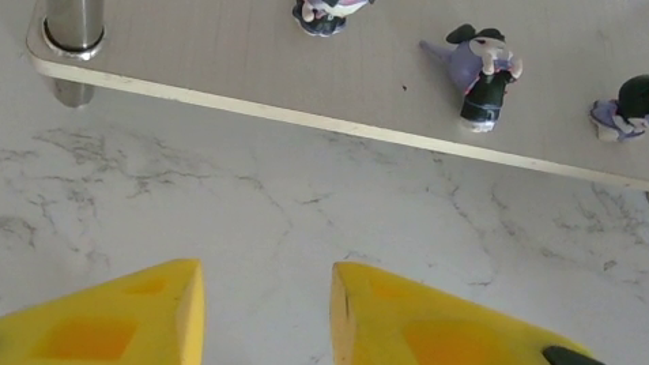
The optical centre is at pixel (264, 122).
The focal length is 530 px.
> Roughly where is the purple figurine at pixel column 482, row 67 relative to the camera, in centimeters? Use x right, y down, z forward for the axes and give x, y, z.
(11.8, -3.0, 28.9)
